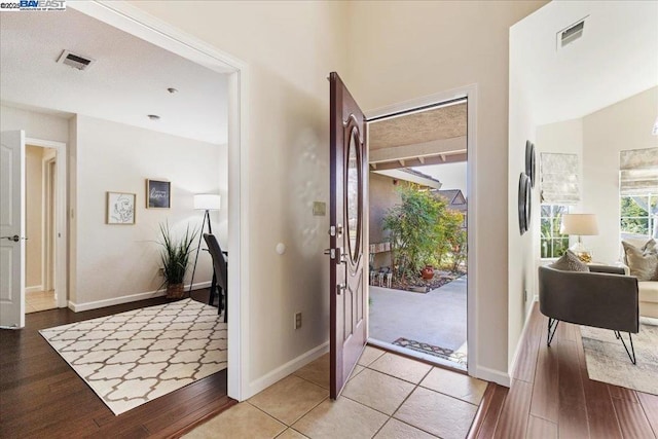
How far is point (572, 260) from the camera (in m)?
2.945
